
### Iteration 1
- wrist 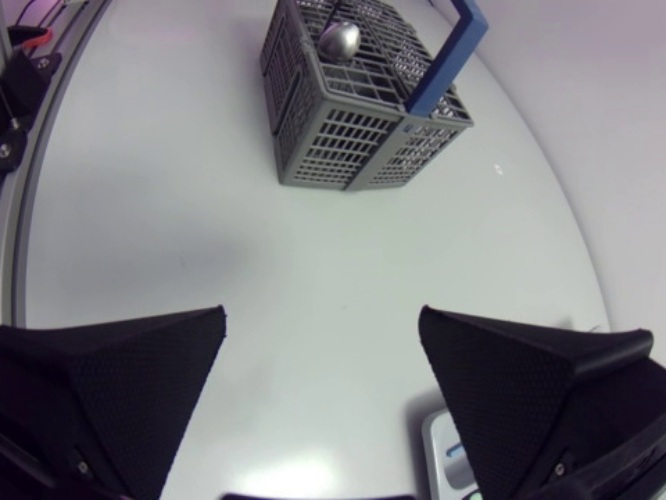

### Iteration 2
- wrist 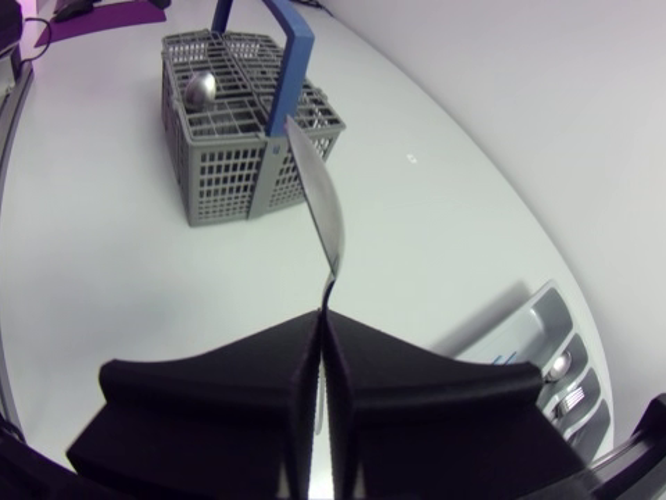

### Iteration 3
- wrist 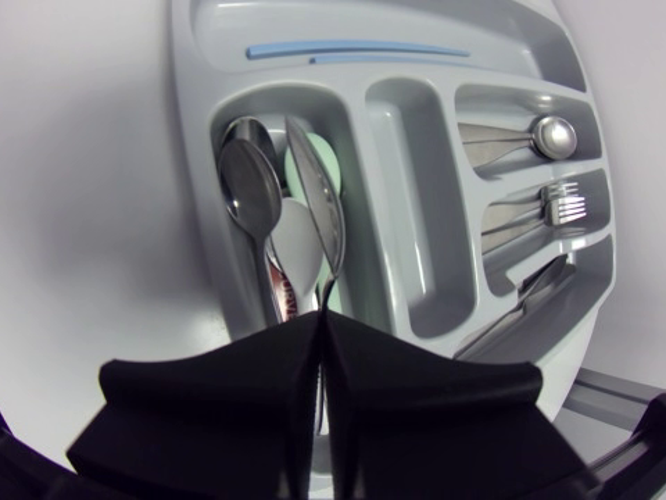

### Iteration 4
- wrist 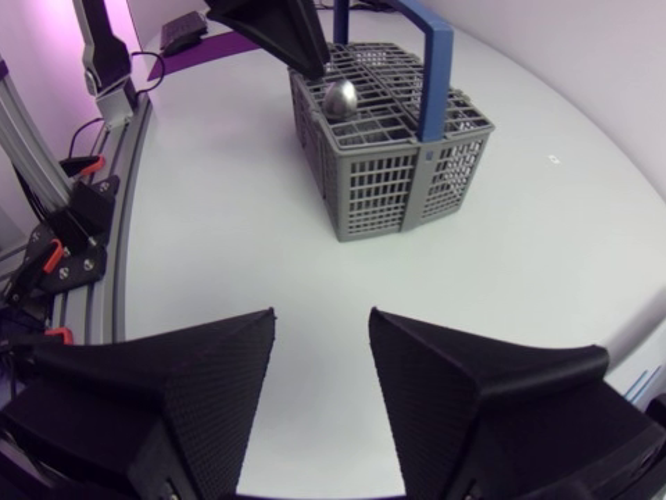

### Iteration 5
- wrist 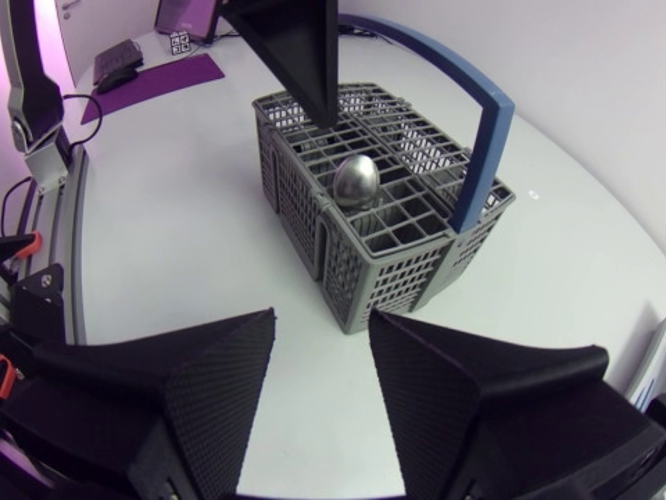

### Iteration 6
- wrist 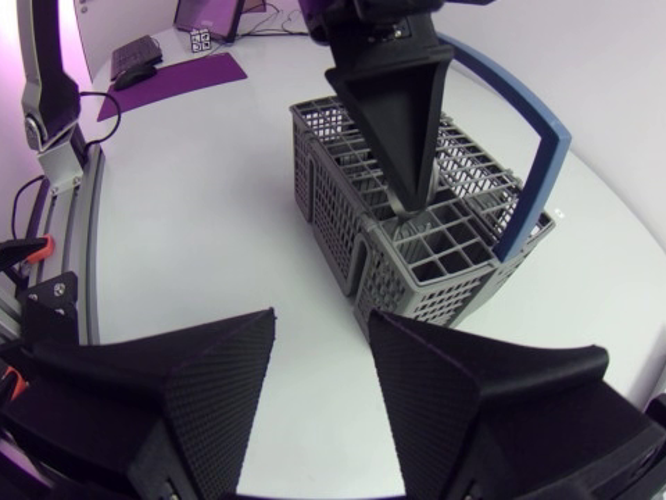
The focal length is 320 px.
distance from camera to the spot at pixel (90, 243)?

Roughly 11.3 inches.

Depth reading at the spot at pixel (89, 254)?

I'd estimate 10.8 inches.

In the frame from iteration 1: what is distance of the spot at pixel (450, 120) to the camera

9.0 inches from the camera.

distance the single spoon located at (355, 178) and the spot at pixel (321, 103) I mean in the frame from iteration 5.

Estimated: 2.3 inches.

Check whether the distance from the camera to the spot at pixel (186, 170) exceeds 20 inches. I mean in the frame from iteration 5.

No.

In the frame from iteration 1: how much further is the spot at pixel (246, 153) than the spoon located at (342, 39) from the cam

Around 3.9 inches, I think.

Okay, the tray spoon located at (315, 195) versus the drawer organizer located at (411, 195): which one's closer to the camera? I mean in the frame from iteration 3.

The tray spoon is nearer.

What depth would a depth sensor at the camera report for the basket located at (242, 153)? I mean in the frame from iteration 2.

I'd say 9.5 inches.

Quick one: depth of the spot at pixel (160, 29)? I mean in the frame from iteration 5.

Depth: 37.9 inches.

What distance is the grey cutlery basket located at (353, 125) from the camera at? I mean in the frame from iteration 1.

Looks like 8.5 inches.

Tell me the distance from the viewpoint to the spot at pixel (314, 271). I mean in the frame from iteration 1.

10.6 inches or so.

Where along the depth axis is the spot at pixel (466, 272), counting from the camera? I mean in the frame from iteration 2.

16.4 inches or so.

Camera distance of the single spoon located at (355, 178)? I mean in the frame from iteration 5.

Estimated at 7.3 inches.

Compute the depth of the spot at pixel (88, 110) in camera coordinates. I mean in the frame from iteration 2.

I'd estimate 12.9 inches.

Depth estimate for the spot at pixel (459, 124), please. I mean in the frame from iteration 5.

Estimated at 21.1 inches.

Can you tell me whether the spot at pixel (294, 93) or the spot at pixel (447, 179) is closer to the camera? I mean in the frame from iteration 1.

The spot at pixel (294, 93) is the nearer one.

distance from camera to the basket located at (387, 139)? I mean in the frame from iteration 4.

About 8.8 inches.

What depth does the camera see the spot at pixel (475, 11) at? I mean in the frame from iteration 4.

That's 26.3 inches.

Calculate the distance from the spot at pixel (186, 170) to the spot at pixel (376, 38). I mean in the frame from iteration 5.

Estimated: 34.4 inches.

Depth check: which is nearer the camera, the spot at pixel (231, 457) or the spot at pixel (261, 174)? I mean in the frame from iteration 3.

The spot at pixel (231, 457) is in front.

